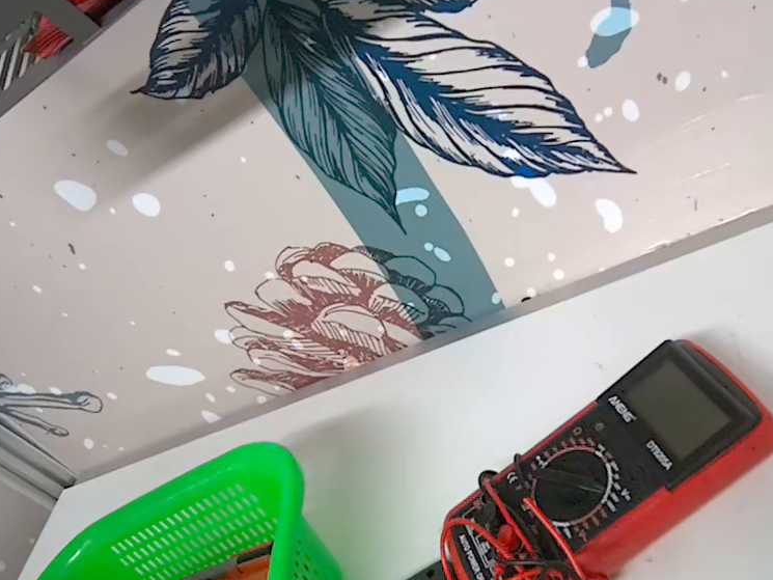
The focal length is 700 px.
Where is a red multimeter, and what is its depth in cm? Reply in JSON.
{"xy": [673, 435], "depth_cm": 38.0}
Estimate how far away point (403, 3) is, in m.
0.473
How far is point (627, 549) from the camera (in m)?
0.373
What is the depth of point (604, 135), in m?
0.518
